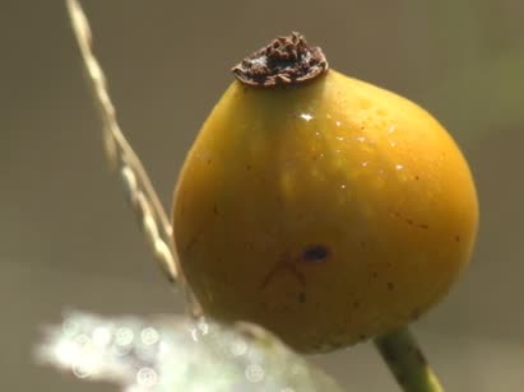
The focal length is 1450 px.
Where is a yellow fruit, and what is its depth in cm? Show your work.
Location: (321, 204)
Opposite edges: (199, 133), (451, 283)
Size in the image = sqrt((451 - 199)^2 + (283 - 133)^2) = 293 px
Actual size: about 1.9 cm
Depth = focal length * actual size / size in the image = 1450 * 1.9 / 293 = 9.4 cm
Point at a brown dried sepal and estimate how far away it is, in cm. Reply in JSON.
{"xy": [282, 64], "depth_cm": 9.7}
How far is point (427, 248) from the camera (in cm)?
9.4
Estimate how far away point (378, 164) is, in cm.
9.2
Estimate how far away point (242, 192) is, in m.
0.090
